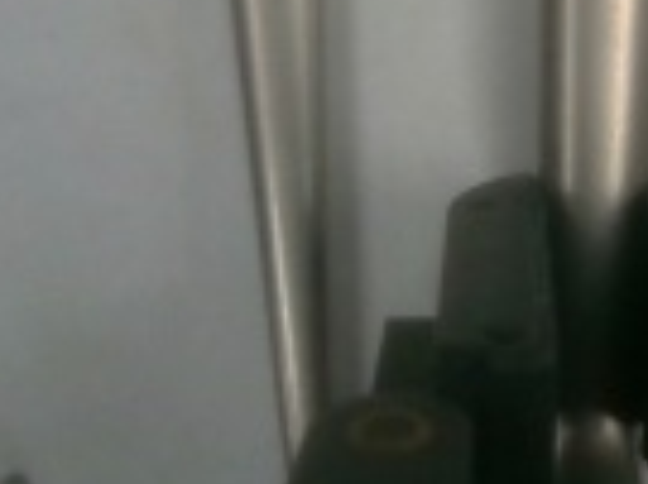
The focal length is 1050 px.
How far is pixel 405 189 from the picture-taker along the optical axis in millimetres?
119

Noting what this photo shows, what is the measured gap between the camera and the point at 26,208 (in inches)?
4.85

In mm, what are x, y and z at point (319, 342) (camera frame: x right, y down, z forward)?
(0, 11, 122)

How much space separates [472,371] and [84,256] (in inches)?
2.58

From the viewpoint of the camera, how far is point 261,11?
0.377 ft

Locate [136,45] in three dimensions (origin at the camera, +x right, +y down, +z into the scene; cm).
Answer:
(-2.0, -2.2, 11.8)

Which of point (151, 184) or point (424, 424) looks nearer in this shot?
point (424, 424)

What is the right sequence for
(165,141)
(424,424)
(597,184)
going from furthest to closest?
(165,141), (597,184), (424,424)

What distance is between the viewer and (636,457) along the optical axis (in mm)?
92

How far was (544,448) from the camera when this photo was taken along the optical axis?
69 millimetres

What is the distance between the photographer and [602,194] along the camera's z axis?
90 mm

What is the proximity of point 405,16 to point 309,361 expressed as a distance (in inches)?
1.60

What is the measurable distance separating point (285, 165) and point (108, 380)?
0.107 feet

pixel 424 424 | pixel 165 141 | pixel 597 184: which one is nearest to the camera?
pixel 424 424

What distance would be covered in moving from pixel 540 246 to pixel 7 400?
70 mm

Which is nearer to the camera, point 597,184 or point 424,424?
point 424,424

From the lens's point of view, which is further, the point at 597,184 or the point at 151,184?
the point at 151,184

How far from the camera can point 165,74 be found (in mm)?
119

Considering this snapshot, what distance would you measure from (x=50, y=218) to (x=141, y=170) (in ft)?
0.038

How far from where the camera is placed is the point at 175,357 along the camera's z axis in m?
0.125

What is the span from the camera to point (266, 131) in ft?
0.386

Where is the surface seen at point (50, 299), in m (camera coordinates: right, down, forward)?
(-0.030, 0.006, 0.125)

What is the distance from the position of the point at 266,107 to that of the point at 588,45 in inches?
1.64
